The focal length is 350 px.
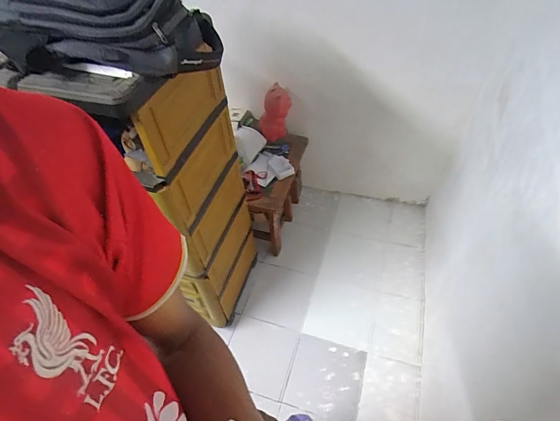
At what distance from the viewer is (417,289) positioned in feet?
5.601

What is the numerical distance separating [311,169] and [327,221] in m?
0.332

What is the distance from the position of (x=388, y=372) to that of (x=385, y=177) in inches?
42.76

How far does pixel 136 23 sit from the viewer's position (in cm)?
65.6

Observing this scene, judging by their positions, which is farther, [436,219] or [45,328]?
[436,219]

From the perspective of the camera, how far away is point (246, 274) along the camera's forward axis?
176.7 centimetres

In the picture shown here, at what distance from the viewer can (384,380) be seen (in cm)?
142.4

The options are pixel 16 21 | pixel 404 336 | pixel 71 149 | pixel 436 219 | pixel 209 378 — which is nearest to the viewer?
pixel 71 149

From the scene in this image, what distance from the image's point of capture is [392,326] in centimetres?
158.7

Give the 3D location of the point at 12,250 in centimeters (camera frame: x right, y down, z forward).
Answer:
(-13.3, 2.0, 17.3)

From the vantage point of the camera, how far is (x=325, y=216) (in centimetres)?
204.0

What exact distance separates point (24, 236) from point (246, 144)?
157.2 cm

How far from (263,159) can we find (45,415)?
5.251 feet

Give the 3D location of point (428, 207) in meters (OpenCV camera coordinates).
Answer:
(0.862, -0.019, 2.014)

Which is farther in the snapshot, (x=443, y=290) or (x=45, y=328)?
(x=443, y=290)

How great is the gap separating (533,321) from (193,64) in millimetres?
1472

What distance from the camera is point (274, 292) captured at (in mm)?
1730

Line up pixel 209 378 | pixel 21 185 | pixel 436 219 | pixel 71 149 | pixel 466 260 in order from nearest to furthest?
1. pixel 21 185
2. pixel 71 149
3. pixel 209 378
4. pixel 466 260
5. pixel 436 219

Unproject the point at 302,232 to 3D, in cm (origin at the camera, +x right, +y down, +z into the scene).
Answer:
(13.0, 12.7, 197.3)

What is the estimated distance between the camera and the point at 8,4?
2.074ft

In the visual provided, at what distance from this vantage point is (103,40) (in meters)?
0.656

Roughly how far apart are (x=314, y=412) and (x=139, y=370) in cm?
131.8

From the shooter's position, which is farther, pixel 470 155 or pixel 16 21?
pixel 470 155
